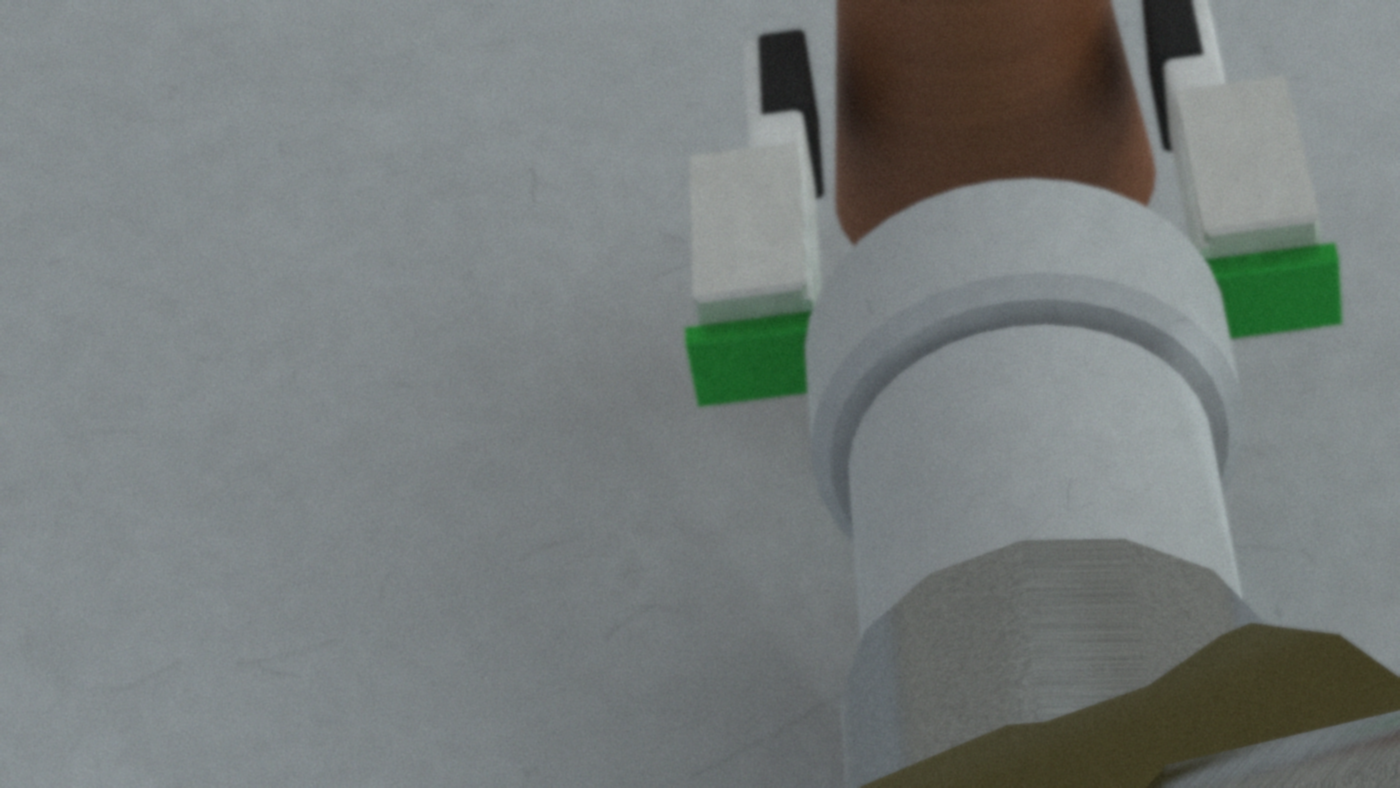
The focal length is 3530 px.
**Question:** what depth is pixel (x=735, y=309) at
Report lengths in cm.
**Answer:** Roughly 66.3 centimetres

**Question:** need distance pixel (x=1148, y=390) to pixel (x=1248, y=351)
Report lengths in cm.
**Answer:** Roughly 19.8 centimetres

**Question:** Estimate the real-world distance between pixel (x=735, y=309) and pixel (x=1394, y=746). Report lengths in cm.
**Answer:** Roughly 21.8 centimetres

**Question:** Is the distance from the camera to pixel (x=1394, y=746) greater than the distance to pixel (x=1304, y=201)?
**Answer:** No

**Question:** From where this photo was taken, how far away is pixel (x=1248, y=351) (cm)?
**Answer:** Roughly 79.8 centimetres

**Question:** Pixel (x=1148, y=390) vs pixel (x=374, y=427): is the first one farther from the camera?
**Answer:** No

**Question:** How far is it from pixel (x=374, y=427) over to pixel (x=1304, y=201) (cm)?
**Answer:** Roughly 22.0 centimetres

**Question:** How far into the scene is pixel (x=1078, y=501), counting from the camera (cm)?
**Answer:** Roughly 57.7 centimetres

